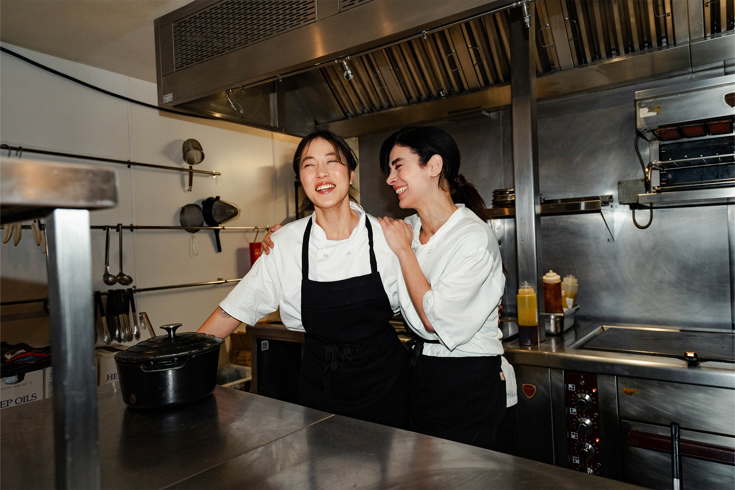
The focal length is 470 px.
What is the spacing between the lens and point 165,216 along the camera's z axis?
11.6 ft

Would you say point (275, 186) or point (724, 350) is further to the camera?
point (275, 186)

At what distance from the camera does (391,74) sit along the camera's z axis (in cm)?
304

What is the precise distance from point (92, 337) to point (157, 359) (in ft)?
2.66

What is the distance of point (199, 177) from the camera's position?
3.77 meters

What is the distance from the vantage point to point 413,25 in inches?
69.9

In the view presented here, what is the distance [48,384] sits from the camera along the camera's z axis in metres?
2.64

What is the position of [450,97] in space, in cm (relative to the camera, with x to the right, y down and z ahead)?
(52, -92, 297)

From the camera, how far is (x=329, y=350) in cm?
171

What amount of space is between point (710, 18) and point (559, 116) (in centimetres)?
91

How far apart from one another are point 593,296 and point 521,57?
1.54 metres

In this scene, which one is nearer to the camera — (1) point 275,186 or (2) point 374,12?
(2) point 374,12

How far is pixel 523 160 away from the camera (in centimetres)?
227

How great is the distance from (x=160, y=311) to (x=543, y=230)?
2.77 m

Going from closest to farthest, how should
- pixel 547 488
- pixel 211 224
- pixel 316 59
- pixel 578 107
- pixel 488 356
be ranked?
1. pixel 547 488
2. pixel 488 356
3. pixel 316 59
4. pixel 578 107
5. pixel 211 224

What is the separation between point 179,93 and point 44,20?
80 centimetres

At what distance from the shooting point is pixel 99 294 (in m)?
3.00

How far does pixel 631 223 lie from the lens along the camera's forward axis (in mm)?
2836

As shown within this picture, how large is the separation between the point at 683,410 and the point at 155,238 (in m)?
3.30

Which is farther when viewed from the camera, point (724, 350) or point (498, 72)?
point (498, 72)

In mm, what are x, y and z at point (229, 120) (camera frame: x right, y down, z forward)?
(-798, -720, 2732)

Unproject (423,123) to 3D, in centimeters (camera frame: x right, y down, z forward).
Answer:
(43, -94, 365)

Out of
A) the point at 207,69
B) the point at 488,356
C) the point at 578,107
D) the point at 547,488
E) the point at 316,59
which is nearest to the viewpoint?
the point at 547,488
